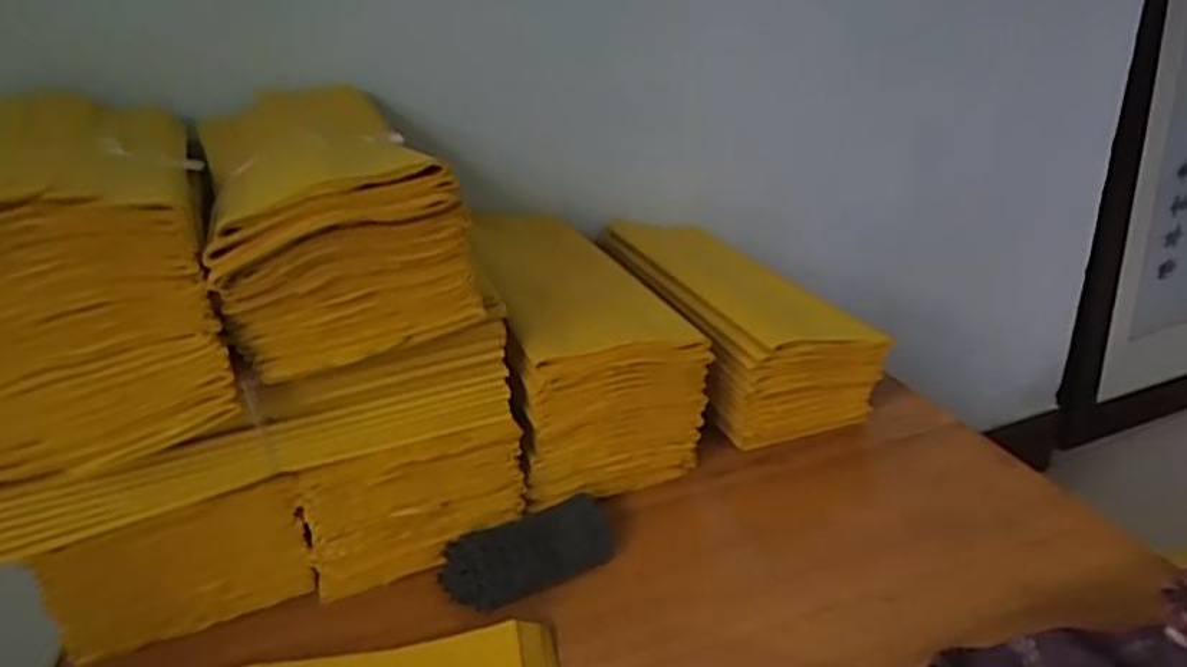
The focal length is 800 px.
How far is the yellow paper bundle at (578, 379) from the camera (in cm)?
69.1
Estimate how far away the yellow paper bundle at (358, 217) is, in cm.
51.9
